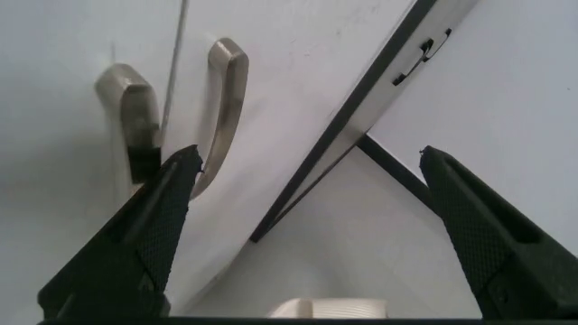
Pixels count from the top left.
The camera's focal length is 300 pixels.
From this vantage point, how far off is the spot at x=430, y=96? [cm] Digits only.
118.1
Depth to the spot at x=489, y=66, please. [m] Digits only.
1.004
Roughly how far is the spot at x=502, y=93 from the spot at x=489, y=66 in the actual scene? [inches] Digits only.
4.3
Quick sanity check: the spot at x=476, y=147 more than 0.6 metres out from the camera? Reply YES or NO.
YES.
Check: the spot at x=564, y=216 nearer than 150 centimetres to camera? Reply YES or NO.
YES.
